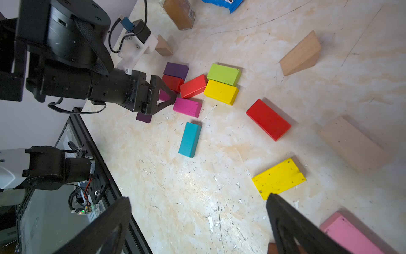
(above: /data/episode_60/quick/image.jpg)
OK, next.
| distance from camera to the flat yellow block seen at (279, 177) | 0.197 m |
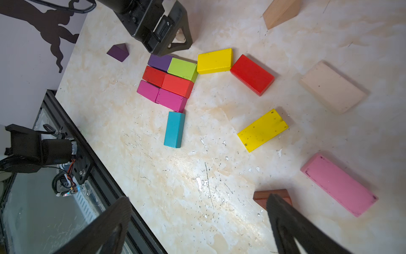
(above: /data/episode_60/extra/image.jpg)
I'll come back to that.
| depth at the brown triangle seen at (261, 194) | 0.190 m |
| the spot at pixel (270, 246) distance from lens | 0.194 m |
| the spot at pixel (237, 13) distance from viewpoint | 0.252 m |
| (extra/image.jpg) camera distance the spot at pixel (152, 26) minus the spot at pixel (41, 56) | -0.309 m |
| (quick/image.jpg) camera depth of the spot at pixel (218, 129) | 0.270 m |
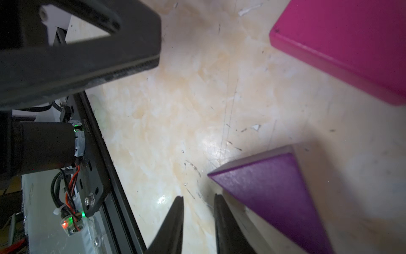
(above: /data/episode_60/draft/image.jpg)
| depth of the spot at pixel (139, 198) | 0.156 m |
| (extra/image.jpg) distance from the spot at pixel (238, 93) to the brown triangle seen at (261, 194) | 0.143 m |
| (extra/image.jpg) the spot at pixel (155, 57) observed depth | 0.304 m |
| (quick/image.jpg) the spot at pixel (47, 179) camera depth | 0.317 m |
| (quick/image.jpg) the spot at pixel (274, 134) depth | 0.211 m |
